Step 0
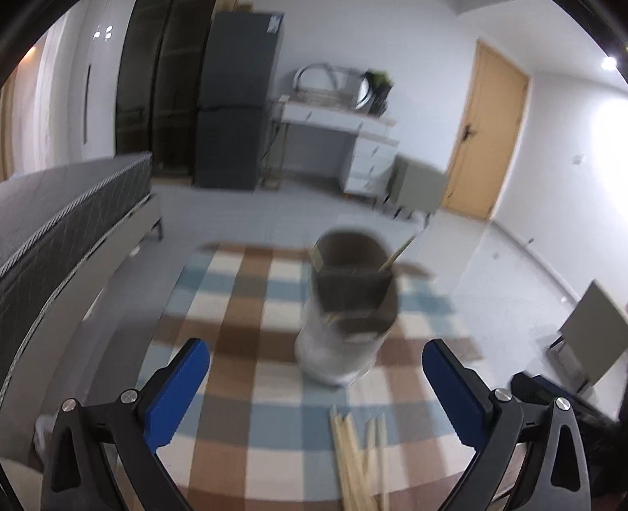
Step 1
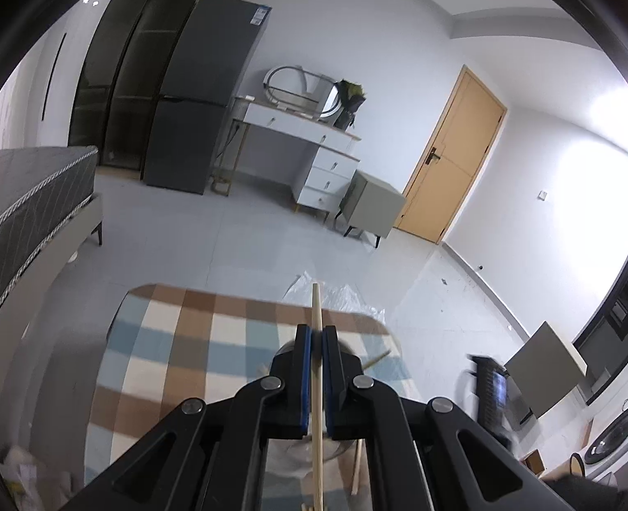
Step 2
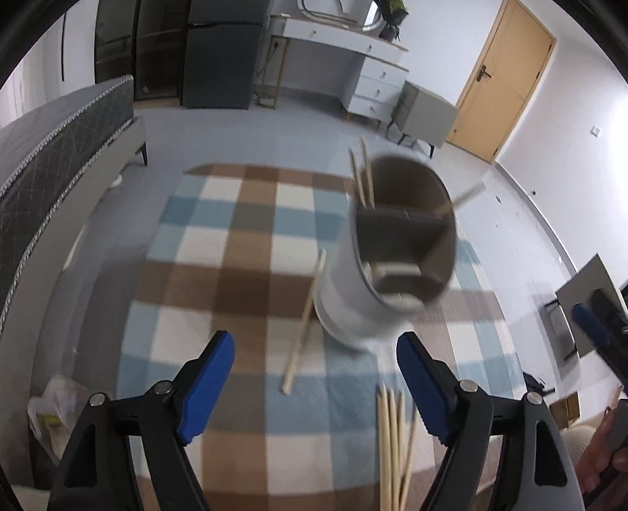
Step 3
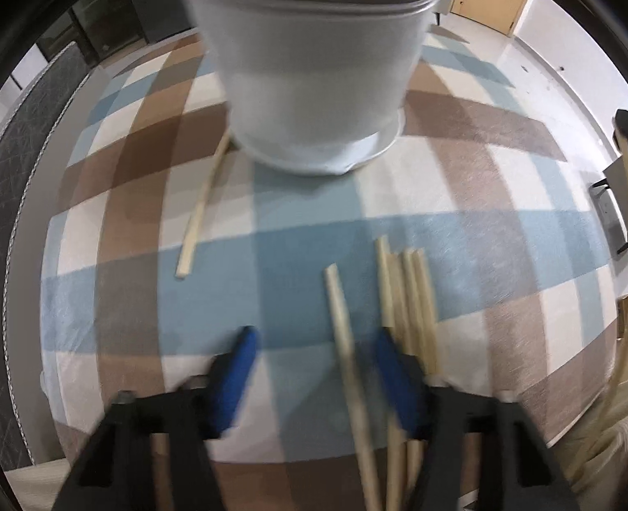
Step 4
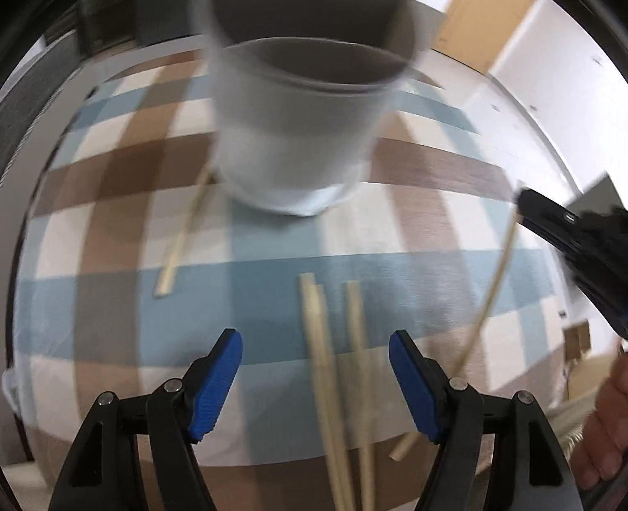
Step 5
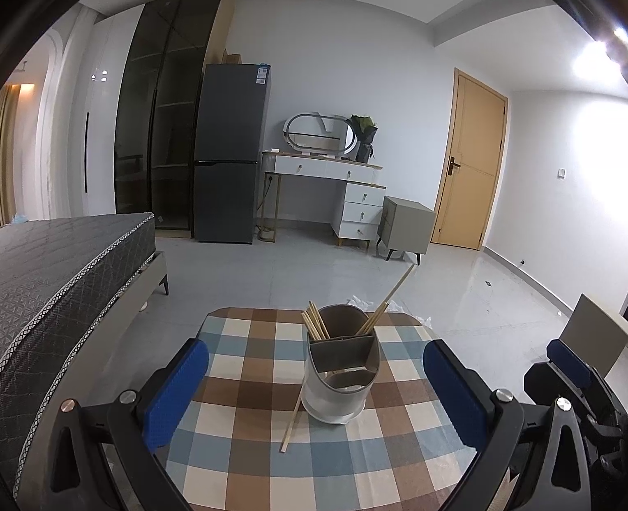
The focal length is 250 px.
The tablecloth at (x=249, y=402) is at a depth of 0.38 m.
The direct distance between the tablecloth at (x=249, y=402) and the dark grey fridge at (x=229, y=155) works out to 1.68 m.
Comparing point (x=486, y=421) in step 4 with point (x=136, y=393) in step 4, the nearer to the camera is point (x=486, y=421) in step 4.
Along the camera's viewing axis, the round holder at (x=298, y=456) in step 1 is 0.19 m out.
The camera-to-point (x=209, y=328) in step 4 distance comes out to 0.16 m.
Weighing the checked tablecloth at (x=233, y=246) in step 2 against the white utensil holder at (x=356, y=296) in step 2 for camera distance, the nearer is the white utensil holder.
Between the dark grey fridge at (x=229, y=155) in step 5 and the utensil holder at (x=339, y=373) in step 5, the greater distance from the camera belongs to the dark grey fridge.
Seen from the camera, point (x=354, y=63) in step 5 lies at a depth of 1.89 m.
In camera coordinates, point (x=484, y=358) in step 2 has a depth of 0.30 m.
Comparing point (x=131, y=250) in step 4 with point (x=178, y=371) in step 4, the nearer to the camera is point (x=178, y=371) in step 4.
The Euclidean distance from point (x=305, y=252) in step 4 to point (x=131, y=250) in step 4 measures 0.14 m.
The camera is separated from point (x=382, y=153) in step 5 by 2.28 m.
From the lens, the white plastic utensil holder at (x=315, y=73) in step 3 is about 0.08 m away.
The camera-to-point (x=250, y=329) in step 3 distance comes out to 0.12 m.
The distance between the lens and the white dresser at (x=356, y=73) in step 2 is 1.49 m.
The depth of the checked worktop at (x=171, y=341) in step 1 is 0.34 m.
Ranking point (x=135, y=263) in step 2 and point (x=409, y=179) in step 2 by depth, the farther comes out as point (x=135, y=263) in step 2.
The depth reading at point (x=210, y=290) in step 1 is 0.95 m.
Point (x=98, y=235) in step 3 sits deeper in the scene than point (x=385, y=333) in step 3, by 0.03 m.
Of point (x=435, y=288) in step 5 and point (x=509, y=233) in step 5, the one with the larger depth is point (x=509, y=233) in step 5.
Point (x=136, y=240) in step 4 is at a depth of 0.17 m.
